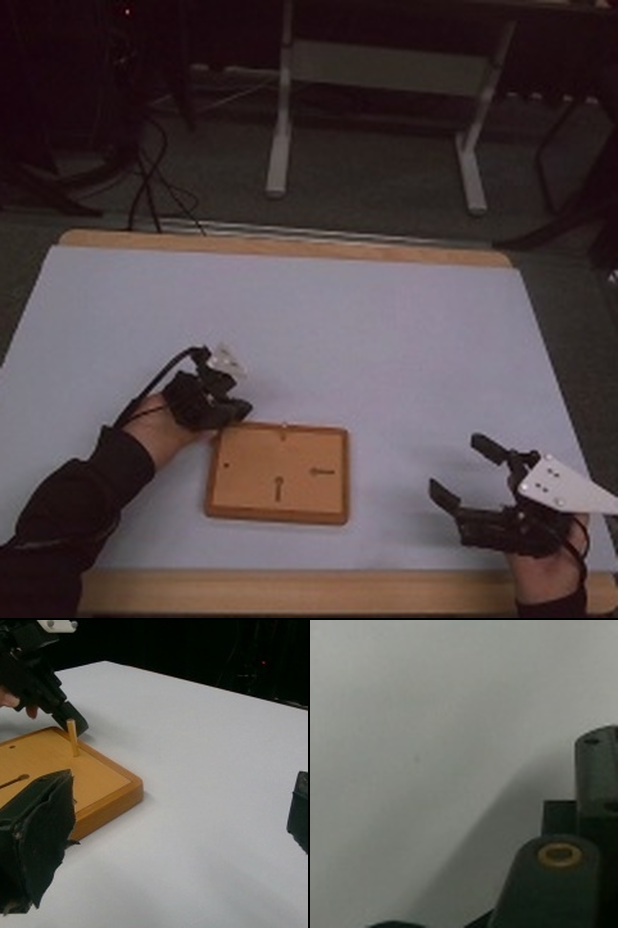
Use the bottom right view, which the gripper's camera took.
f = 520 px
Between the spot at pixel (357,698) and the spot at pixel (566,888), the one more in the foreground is the spot at pixel (566,888).
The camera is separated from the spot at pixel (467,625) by 137 millimetres.
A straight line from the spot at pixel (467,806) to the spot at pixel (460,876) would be 16 millimetres long.
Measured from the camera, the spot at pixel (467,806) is 123 millimetres away.
